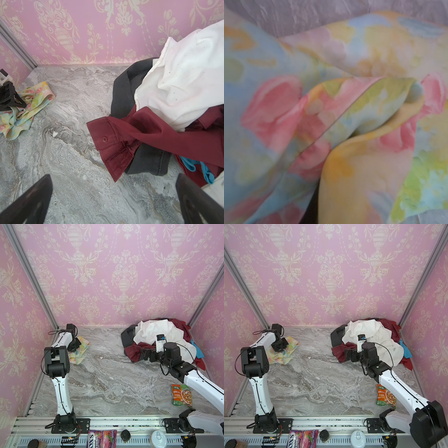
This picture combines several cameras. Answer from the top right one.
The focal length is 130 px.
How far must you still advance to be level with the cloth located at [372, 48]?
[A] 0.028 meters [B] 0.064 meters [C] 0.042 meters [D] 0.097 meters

A

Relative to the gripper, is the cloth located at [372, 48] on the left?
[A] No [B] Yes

A

